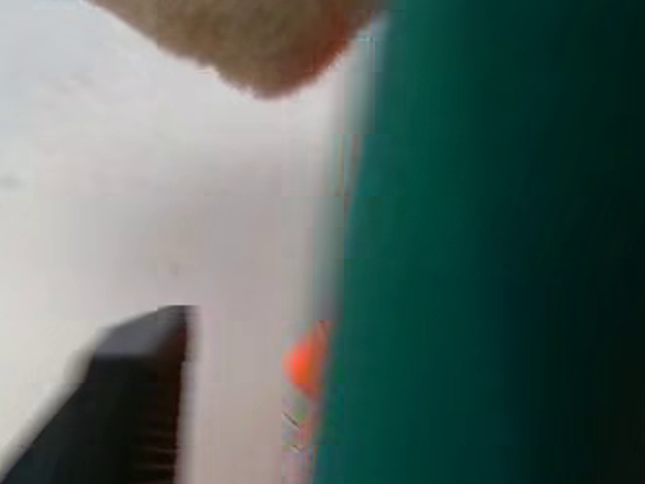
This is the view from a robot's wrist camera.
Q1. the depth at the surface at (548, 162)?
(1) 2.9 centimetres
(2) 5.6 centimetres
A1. (2) 5.6 centimetres

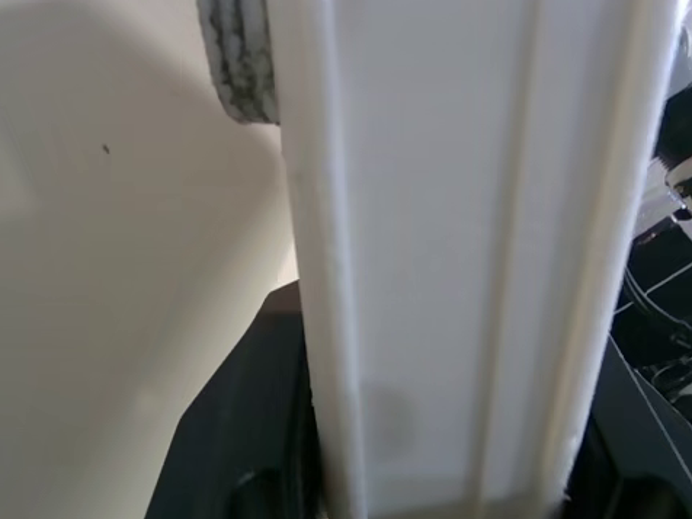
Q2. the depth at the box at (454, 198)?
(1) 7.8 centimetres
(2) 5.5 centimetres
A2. (2) 5.5 centimetres

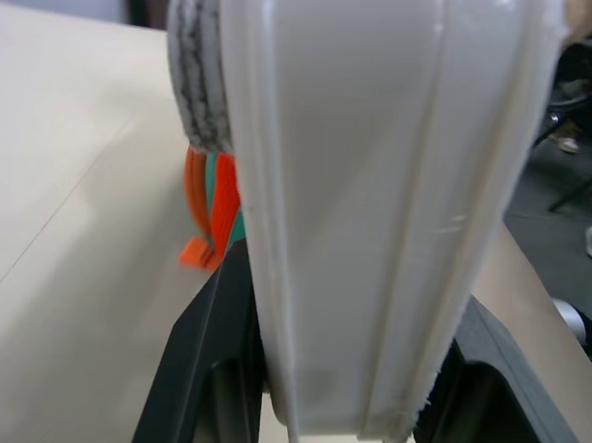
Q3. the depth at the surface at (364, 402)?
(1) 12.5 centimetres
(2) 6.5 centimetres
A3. (2) 6.5 centimetres

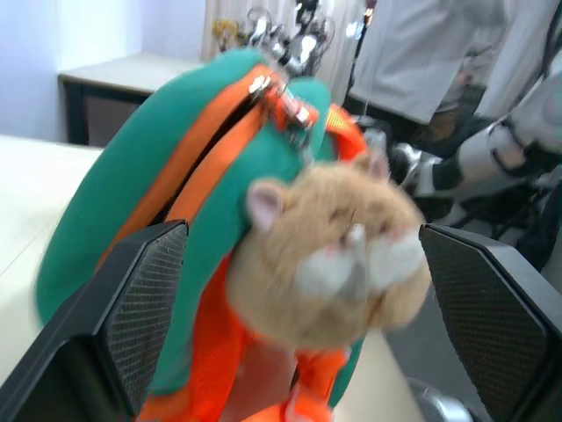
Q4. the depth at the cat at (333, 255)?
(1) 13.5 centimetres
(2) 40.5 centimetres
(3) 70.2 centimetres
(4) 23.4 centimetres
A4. (1) 13.5 centimetres

